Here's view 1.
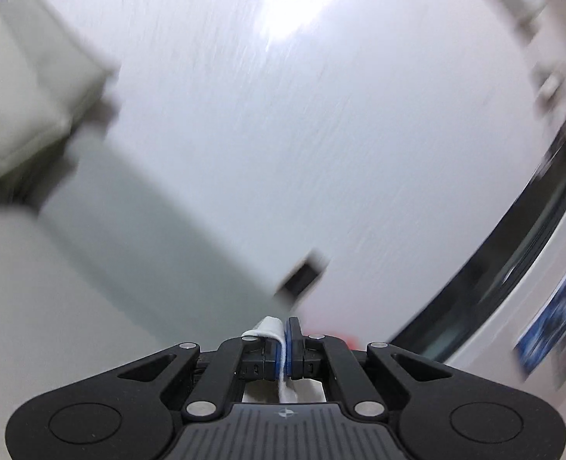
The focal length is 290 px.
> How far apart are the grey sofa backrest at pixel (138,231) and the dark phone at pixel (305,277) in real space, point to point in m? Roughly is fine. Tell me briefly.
The distance is about 0.49 meters.
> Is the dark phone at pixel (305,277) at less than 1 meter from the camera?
Yep
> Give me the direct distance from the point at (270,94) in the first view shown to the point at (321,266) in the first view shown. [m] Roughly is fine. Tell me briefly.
Roughly 0.53 meters.
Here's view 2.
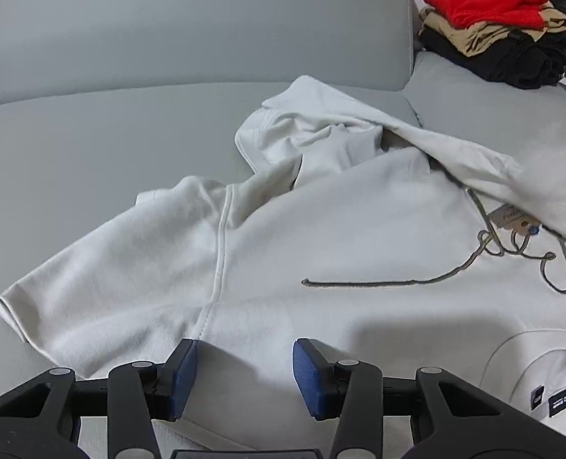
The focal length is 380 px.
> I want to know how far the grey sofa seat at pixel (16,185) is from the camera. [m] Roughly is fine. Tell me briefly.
It's about 0.29 meters away.
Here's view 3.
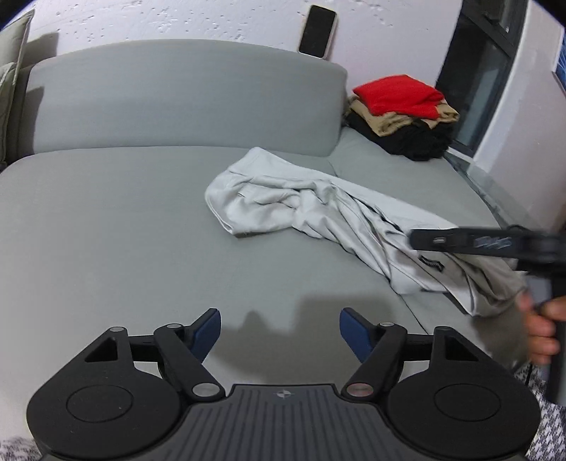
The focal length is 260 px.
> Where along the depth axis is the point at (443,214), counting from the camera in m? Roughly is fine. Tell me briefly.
Roughly 0.35 meters from the viewpoint.
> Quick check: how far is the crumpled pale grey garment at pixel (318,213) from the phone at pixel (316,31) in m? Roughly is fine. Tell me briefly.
roughly 0.51 meters
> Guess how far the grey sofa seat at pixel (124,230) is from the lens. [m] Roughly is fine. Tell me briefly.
The depth is 0.26 meters.
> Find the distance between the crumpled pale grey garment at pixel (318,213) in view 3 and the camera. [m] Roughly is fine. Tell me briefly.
It's 0.34 meters away.
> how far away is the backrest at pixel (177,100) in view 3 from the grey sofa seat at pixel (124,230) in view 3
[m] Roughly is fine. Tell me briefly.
The distance is about 0.34 meters.
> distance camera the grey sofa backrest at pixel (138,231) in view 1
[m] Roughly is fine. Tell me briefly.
It's about 0.66 meters away.
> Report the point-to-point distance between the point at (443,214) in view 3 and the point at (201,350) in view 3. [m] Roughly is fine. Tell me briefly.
~0.38 meters
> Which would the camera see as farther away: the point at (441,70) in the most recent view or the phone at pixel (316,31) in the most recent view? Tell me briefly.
The point at (441,70) in the most recent view, by depth.
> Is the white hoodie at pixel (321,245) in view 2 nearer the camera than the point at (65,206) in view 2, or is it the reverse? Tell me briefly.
The white hoodie at pixel (321,245) in view 2 is in front.
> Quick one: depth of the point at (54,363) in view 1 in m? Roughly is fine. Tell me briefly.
Close to 0.33 meters.
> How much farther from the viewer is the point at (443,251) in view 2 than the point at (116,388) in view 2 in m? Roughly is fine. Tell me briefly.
I'd say 0.16 meters.
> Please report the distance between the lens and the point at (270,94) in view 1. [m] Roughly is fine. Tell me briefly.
About 0.74 meters.
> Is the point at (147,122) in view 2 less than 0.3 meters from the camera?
Nope
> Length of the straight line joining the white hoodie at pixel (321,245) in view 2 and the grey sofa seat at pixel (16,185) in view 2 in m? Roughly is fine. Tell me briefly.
Straight line: 0.29 meters.
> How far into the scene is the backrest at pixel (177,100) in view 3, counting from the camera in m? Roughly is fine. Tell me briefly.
0.44 meters.
